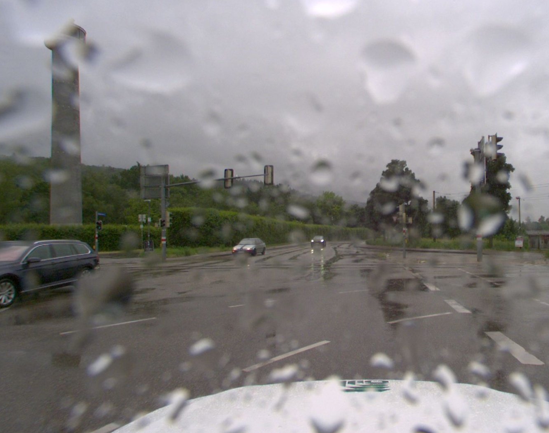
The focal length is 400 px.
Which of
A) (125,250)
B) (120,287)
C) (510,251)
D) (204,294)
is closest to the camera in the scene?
(204,294)

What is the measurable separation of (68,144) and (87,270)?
78836mm

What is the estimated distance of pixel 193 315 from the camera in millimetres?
8066

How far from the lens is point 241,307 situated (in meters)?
8.67

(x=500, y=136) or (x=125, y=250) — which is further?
(x=125, y=250)

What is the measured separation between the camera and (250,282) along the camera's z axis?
42.9 feet

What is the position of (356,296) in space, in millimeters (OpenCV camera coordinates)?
(2014, 1914, 9497)

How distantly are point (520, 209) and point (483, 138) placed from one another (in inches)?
550

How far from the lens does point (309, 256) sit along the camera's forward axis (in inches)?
1112

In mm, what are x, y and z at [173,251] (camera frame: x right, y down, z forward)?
(-7952, 2871, 35043)

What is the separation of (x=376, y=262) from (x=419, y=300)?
11504mm

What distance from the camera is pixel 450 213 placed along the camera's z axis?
7467 cm

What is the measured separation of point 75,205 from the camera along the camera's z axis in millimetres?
83769

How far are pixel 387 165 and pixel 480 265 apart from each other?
28.1m

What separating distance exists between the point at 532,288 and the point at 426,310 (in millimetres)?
4476

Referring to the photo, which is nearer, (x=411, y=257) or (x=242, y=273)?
(x=242, y=273)

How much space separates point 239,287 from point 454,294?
6147mm

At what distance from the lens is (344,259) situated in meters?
23.0

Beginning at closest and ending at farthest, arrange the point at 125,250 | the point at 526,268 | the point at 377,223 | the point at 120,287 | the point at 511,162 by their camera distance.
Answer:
the point at 120,287 → the point at 526,268 → the point at 511,162 → the point at 125,250 → the point at 377,223

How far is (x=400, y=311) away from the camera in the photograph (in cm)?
751

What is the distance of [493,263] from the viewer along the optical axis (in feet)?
59.8

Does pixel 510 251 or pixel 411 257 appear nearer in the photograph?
pixel 411 257

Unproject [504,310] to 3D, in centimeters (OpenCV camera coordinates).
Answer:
(436, 177, 690)
